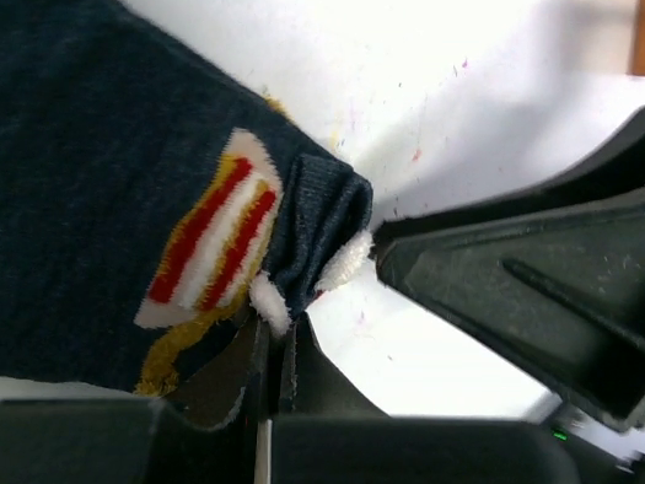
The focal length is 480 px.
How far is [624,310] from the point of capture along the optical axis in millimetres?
139

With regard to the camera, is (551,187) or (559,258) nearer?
(559,258)

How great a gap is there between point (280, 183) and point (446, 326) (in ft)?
0.520

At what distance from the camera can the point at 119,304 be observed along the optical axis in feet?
0.350

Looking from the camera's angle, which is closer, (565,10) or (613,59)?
(565,10)

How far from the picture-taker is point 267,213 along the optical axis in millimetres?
129

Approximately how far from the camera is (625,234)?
0.445 ft

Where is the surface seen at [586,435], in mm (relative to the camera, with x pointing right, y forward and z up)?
(257, 467, -189)

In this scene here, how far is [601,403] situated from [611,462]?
358 mm

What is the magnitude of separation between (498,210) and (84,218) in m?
0.134

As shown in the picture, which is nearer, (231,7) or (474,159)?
(231,7)

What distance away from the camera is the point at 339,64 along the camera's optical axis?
0.148 m

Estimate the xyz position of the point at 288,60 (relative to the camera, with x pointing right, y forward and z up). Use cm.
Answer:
(-1.0, 13.5, 5.0)

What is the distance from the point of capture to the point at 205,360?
0.426 feet

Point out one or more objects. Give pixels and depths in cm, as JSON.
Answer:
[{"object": "dark navy sock", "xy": [36, 186], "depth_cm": 8.8}]

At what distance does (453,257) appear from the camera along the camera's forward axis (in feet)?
0.455

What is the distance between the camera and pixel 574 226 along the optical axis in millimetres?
135

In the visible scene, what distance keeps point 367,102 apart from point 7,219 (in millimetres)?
113
